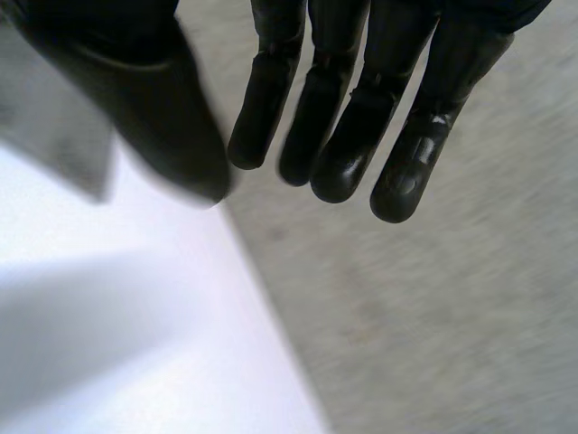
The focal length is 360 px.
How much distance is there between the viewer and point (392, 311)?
569 millimetres

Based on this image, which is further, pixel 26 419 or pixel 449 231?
pixel 449 231

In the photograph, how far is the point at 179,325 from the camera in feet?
1.37

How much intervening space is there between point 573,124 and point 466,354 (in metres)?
0.37

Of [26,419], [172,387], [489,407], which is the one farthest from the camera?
[489,407]

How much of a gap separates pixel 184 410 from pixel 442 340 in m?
0.39

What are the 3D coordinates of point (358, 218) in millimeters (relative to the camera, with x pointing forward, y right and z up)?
(585, 120, -7)

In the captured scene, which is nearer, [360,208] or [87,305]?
[87,305]

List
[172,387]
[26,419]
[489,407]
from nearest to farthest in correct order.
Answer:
[26,419], [172,387], [489,407]

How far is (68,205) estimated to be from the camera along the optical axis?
35.2 cm

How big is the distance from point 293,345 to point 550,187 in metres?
0.47

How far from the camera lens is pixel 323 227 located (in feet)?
1.97

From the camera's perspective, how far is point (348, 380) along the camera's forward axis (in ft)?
1.93

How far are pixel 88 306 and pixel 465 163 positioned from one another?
53.1cm

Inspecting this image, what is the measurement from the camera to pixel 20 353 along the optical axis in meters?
0.27

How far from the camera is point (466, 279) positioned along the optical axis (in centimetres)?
53.8

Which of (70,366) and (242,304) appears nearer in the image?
(70,366)

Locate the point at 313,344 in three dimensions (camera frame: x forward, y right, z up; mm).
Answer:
(604, 48, -223)

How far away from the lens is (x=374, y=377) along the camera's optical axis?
57.6 cm

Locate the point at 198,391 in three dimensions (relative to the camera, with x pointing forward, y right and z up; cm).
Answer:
(39.8, -9.8, -20.0)

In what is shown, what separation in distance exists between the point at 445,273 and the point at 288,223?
26.3 centimetres

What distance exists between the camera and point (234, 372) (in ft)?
1.51
